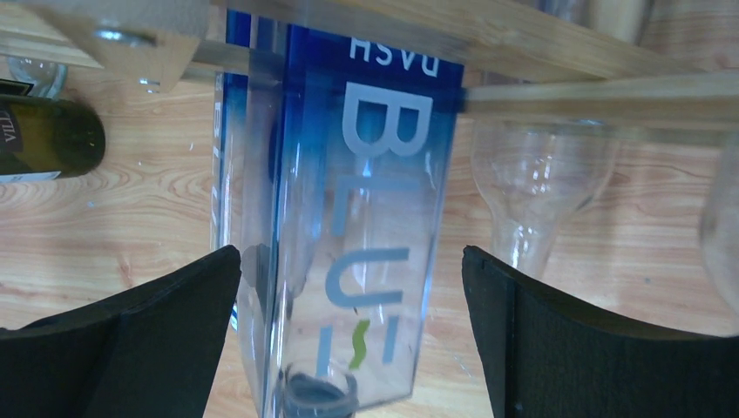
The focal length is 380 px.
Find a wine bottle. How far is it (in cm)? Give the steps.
Location: (52, 132)
Endpoints: (52, 100), (52, 178)
Size in pixels = 178 - 100 = 78 px
Real size ~ 6.9 cm
Distance from the camera = focal length * real size / size in pixels = 380 * 6.9 / 78 = 33.6 cm
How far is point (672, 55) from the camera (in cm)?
21.6
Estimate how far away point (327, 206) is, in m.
0.11
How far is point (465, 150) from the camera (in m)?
0.26
